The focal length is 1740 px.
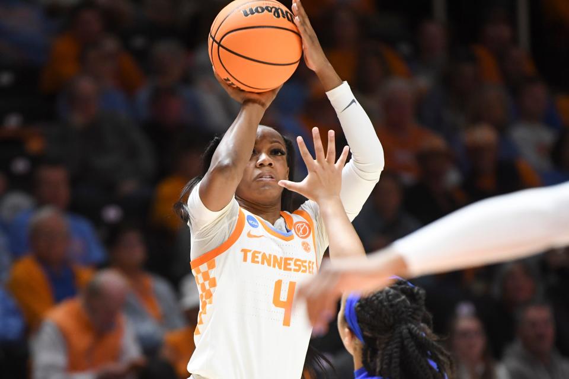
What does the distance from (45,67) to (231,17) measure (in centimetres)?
1022

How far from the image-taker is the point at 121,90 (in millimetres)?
17297

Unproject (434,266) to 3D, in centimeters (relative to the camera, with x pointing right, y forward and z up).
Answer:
(36, 416, -19)

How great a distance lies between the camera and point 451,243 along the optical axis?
413 centimetres

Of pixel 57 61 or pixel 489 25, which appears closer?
pixel 57 61

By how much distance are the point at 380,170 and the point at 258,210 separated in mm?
633

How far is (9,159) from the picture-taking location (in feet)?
50.5

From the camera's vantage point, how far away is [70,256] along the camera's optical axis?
13.9m

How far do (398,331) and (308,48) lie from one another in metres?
1.31

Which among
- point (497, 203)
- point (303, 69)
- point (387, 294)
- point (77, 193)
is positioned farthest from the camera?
point (303, 69)

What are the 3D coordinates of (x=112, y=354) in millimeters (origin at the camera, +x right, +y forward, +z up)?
(-1259, 12758, -1211)

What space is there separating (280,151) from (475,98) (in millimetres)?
12150

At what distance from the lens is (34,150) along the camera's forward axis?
626 inches

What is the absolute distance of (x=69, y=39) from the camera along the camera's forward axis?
682 inches

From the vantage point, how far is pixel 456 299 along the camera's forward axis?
1461cm

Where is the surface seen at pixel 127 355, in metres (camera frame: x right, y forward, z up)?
(-1.16, 12.82, -1.22)

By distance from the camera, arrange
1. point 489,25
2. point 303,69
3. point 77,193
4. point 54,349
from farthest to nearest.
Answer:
point 489,25
point 303,69
point 77,193
point 54,349

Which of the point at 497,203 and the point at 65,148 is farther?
the point at 65,148

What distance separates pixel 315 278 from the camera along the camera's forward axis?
437cm

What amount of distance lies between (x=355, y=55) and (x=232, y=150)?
12.5 m

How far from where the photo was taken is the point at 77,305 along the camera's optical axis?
12.8 m

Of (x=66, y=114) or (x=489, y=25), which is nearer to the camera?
(x=66, y=114)

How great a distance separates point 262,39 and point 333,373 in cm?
260
